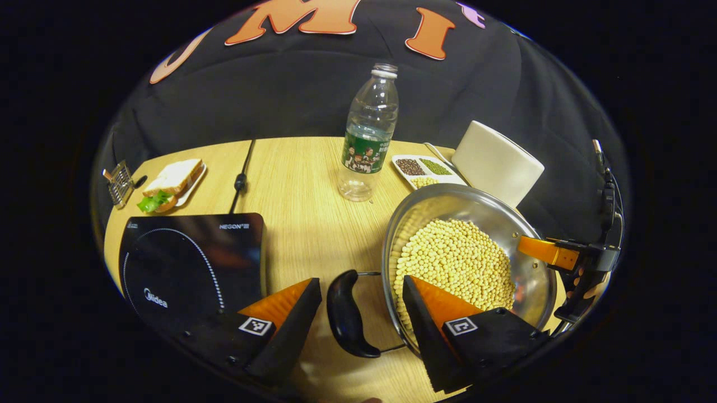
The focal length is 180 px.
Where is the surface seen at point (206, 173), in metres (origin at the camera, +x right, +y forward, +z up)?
(-0.320, 0.269, 0.069)

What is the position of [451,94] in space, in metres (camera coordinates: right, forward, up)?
(0.322, 0.456, 0.427)

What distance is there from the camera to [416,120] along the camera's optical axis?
0.521m

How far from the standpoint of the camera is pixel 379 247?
23.3cm

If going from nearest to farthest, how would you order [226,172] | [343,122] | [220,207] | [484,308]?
[484,308] → [220,207] → [226,172] → [343,122]

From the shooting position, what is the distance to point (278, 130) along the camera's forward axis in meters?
0.427

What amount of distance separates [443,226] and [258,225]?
25.0 cm

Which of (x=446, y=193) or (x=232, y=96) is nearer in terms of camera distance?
(x=446, y=193)

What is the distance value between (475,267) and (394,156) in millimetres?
302

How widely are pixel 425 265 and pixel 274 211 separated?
0.223m

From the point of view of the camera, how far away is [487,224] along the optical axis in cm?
24.4

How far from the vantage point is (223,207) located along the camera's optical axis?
8.74 inches

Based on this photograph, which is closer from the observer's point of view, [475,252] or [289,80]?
[475,252]

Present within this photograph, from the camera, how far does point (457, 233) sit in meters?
0.244

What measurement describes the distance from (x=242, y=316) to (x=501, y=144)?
1.513 feet

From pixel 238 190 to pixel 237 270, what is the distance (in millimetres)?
162

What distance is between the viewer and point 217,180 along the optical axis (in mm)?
261

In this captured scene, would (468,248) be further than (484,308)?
Yes

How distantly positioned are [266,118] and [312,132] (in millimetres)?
144

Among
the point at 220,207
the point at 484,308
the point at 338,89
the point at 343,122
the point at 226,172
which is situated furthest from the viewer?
the point at 343,122

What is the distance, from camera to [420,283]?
0.419 feet

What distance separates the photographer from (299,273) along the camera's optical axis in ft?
0.598

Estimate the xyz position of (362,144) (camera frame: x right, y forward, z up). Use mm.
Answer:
(4, 216, 84)
